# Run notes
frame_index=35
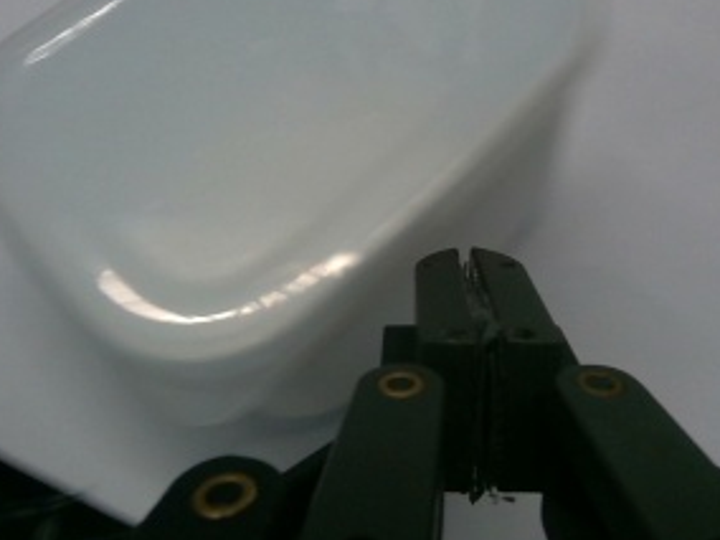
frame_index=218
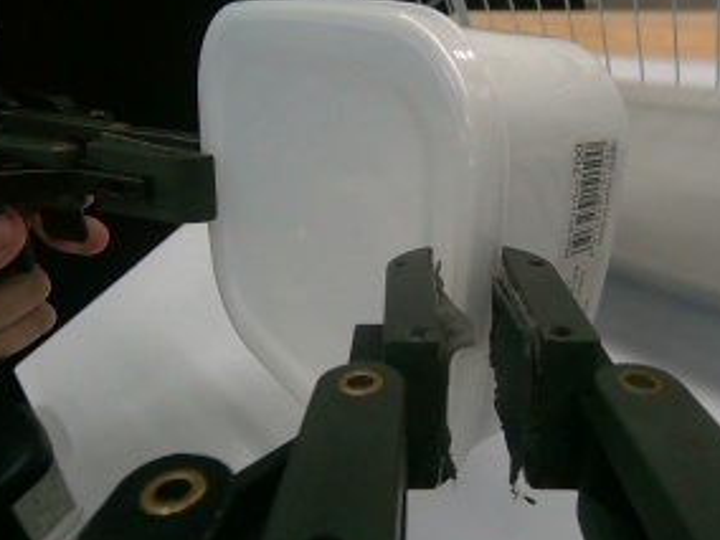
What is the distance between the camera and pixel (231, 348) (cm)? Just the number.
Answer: 40.4
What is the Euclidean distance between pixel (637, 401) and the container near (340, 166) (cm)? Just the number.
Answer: 10.6
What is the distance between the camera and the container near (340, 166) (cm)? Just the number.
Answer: 15.1
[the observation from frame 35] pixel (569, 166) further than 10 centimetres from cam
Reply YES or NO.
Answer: YES
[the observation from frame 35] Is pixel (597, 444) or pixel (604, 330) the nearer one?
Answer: pixel (597, 444)
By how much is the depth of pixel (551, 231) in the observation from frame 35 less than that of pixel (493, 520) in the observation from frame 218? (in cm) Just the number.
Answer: 8.4
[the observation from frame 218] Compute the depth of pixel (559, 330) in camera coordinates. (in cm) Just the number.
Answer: 7.6
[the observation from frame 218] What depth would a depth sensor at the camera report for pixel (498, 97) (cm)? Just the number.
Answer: 9.9
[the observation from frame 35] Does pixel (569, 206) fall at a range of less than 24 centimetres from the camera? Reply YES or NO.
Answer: YES
